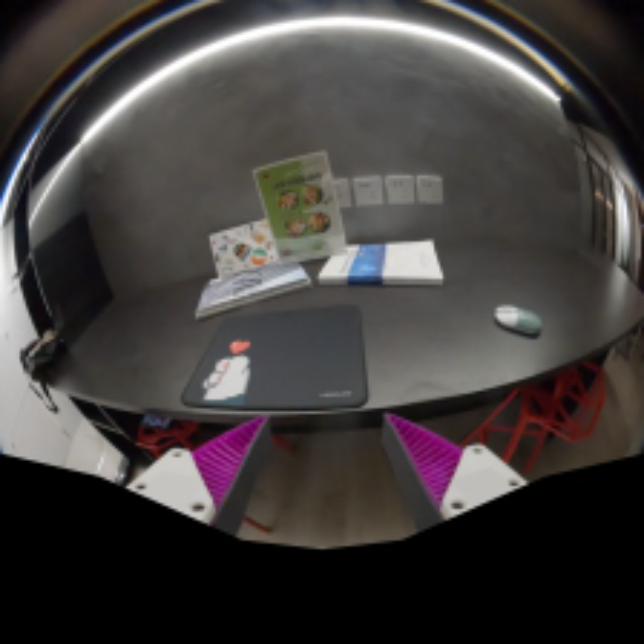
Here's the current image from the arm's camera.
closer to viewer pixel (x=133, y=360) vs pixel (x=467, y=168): pixel (x=133, y=360)
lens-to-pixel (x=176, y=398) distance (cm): 36
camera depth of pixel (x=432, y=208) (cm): 70
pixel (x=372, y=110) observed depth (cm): 54
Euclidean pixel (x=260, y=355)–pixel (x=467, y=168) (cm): 83
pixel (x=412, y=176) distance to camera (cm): 65
